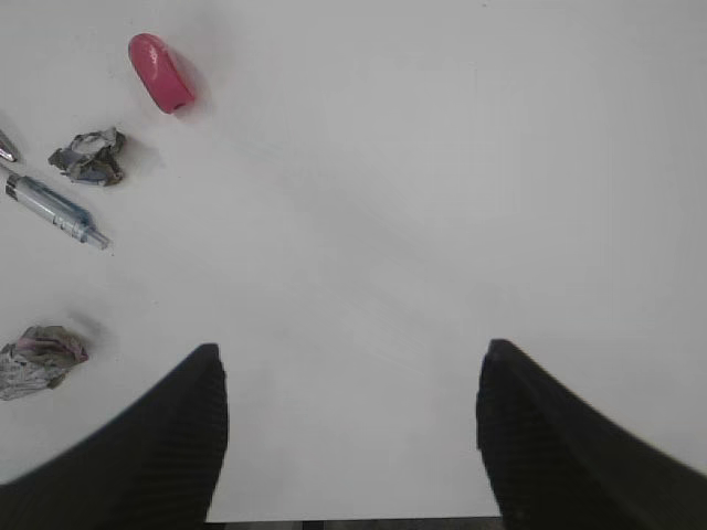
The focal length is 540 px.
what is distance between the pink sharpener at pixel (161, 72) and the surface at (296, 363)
Roughly 0.179 meters.
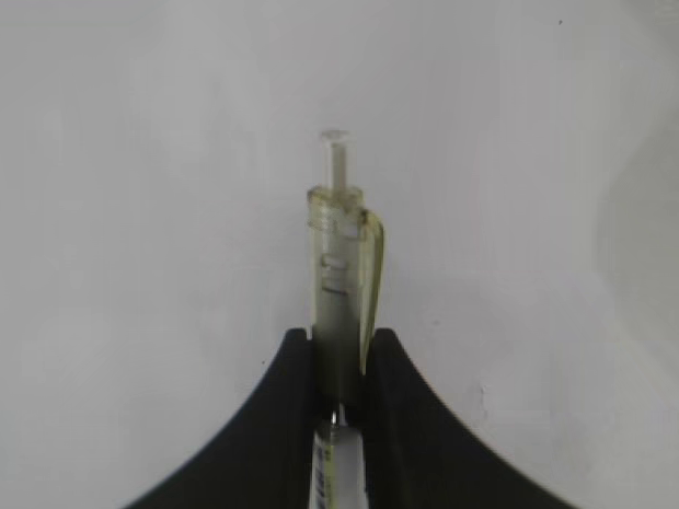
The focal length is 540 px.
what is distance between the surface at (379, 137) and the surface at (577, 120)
Roughly 0.068 meters.
